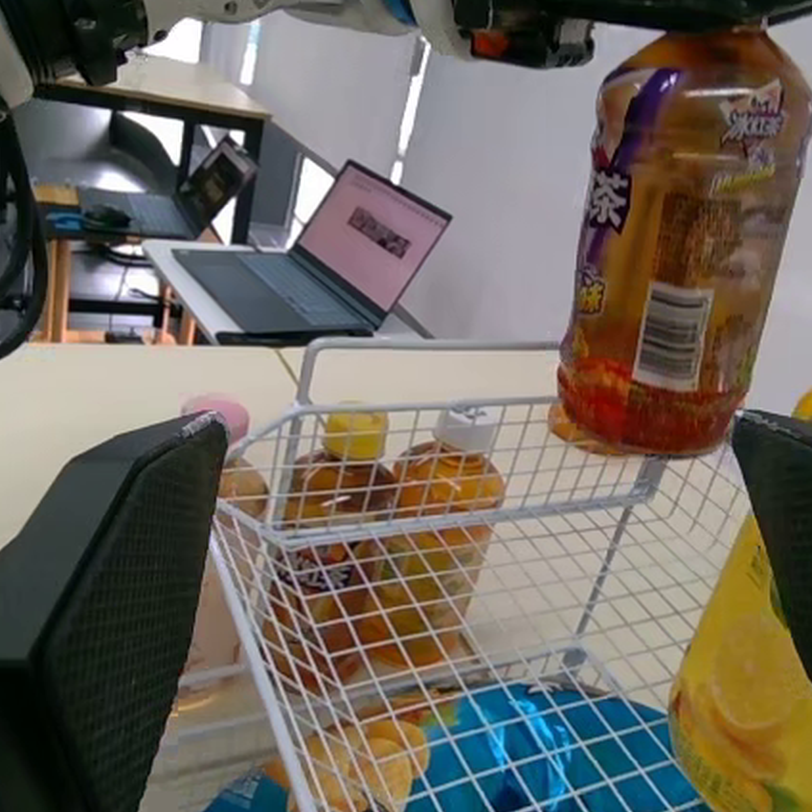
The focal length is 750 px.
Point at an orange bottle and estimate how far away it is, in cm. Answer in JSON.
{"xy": [705, 117], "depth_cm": 20.7}
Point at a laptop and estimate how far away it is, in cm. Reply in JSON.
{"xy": [370, 236], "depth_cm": 122.4}
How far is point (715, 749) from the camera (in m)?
0.204
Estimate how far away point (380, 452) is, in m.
0.361
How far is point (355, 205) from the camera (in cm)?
127.3
